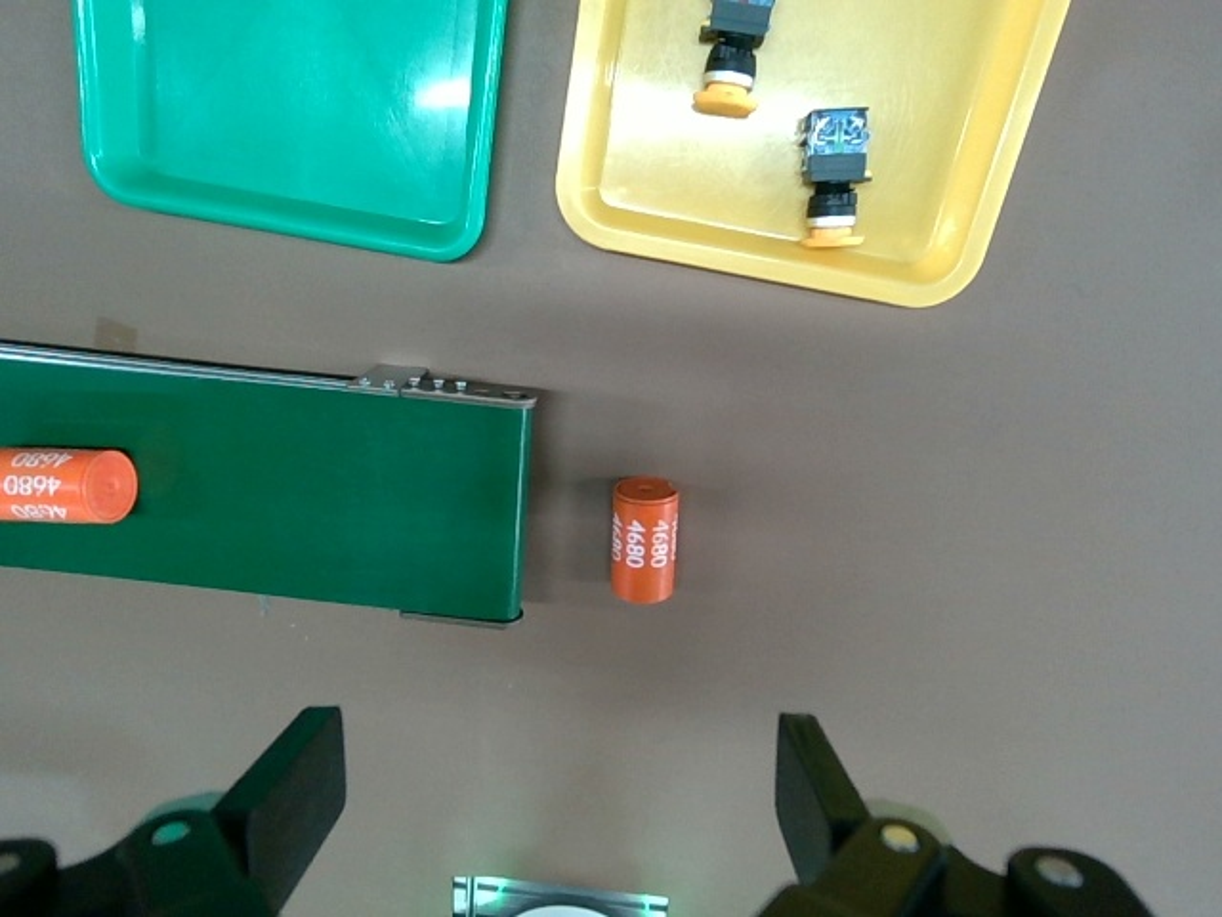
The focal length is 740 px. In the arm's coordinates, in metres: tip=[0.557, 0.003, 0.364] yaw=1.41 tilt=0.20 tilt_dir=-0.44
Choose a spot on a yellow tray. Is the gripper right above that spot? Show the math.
Yellow tray: pixel (659, 180)
Spot straight below the gripper: (622, 389)
Error right in the image ≈ 0.025 m
Error up in the image ≈ 0.136 m
Image right, in the arm's axes = (cos(yaw), sin(yaw)) = (cos(1.41), sin(1.41)) = (0.160, 0.987)
Image up, in the arm's axes = (-sin(yaw), cos(yaw)) = (-0.987, 0.160)
Move = error right * image right + error up * image up = 0.025 * (0.160, 0.987) + 0.136 * (-0.987, 0.160) = (-0.130, 0.046) m
Goal = tip + move = (0.557, 0.003) + (-0.130, 0.046) = (0.427, 0.049) m
Length of the move = sqrt((-0.130)^2 + 0.046^2) = 0.138 m
Lined up (within 0.02 m)? 0.138 >= 0.02, so no
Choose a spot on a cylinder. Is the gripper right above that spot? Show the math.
Cylinder: pixel (48, 486)
Spot straight below the gripper: (622, 389)
Error right in the image ≈ -0.344 m
Error up in the image ≈ -0.036 m
Image right, in the arm's axes = (cos(yaw), sin(yaw)) = (cos(1.41), sin(1.41)) = (0.160, 0.987)
Image up, in the arm's axes = (-sin(yaw), cos(yaw)) = (-0.987, 0.160)
Move = error right * image right + error up * image up = -0.344 * (0.160, 0.987) + (-0.036) * (-0.987, 0.160) = (-0.020, -0.345) m
Goal = tip + move = (0.557, 0.003) + (-0.020, -0.345) = (0.537, -0.342) m
Length of the move = sqrt((-0.020)^2 + (-0.345)^2) = 0.346 m
Lined up (within 0.02 m)? 0.346 >= 0.02, so no
